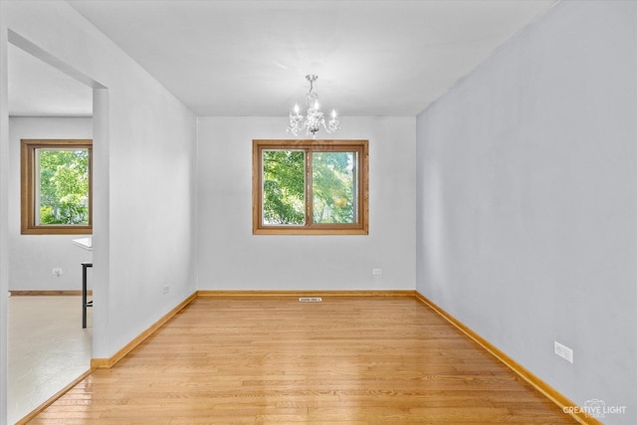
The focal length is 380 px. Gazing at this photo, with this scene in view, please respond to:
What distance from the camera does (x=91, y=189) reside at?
5734mm

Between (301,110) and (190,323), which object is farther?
(301,110)

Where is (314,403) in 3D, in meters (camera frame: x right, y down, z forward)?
(-0.03, 1.24, 2.46)

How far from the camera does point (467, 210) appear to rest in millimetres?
3861

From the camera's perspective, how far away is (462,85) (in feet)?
13.1

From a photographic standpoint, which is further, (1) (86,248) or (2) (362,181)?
(2) (362,181)

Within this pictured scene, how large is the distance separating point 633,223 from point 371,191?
3822 mm

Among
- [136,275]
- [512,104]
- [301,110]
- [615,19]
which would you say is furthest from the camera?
[301,110]

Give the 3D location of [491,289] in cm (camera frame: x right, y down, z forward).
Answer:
(152, 68, 334)

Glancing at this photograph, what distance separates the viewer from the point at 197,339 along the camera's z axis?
3688mm

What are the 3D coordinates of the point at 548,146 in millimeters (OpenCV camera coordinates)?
(1554, -443, 2555)

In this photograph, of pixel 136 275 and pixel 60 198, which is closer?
pixel 136 275

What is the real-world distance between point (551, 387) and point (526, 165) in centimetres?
154

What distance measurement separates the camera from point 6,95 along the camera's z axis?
1994 mm

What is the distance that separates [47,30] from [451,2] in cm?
255

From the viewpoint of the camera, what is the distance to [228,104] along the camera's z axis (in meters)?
4.89

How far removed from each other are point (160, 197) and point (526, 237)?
11.7ft

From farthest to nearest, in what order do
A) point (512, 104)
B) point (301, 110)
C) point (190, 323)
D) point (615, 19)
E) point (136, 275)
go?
point (301, 110)
point (190, 323)
point (136, 275)
point (512, 104)
point (615, 19)

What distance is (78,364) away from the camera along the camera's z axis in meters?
3.06

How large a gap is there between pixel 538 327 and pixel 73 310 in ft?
16.7

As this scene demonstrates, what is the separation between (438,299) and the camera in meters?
4.68

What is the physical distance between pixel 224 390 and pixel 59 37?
2.58 metres

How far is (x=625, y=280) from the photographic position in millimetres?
1932
